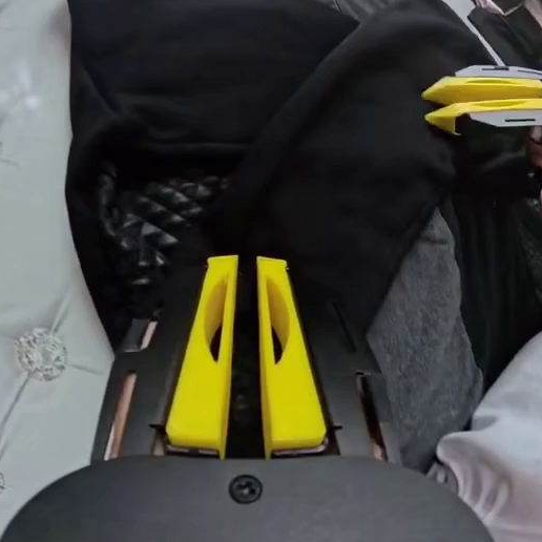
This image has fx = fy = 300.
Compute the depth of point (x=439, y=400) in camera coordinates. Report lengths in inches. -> It's 8.8 inches away.
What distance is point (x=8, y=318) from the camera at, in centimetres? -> Somewhere near 13.4 centimetres.
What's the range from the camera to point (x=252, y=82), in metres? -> 0.170 metres from the camera.
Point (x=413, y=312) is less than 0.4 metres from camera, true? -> yes
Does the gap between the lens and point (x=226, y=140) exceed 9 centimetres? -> yes
